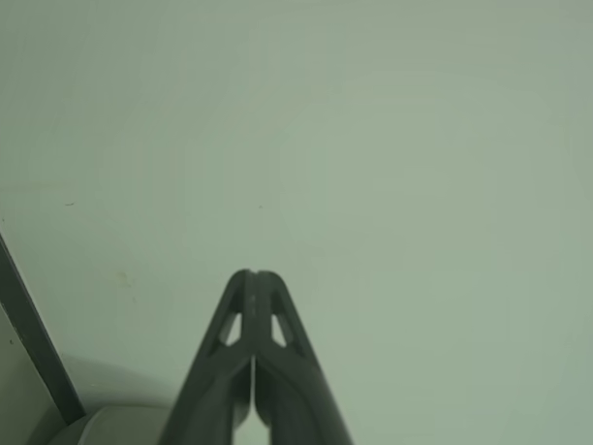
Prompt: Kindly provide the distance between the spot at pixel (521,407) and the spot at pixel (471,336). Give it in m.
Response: 0.163

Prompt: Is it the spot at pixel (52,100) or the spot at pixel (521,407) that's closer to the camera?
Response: spot at pixel (52,100)

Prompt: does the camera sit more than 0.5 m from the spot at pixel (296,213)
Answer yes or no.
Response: yes

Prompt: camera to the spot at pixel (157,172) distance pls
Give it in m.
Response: 0.574

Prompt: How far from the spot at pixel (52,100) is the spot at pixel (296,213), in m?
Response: 0.318

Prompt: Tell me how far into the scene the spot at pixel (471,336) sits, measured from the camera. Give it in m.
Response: 0.673

